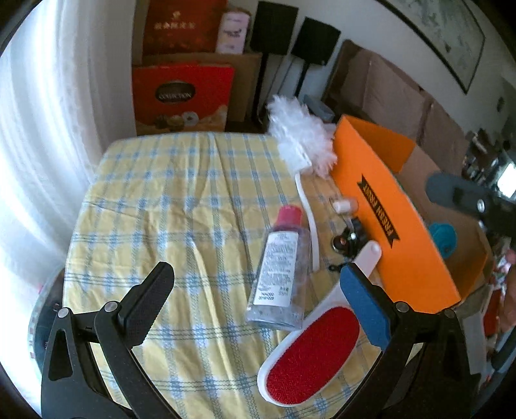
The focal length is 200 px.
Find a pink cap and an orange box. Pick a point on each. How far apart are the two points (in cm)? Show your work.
Pink cap: at (291, 214), depth: about 20.1 cm
Orange box: at (380, 168), depth: about 19.4 cm
Offset across the image: about 12.0 cm
Depth offset = 20.1 - 19.4 = 0.7 cm
Total distance = sqrt(offset across the image^2 + depth offset^2) = sqrt(12.0^2 + 0.7^2) = 12.0 cm
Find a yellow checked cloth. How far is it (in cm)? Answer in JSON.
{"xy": [196, 201], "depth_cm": 21.7}
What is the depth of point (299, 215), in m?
0.201
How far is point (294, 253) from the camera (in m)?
0.162
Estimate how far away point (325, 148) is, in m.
0.249
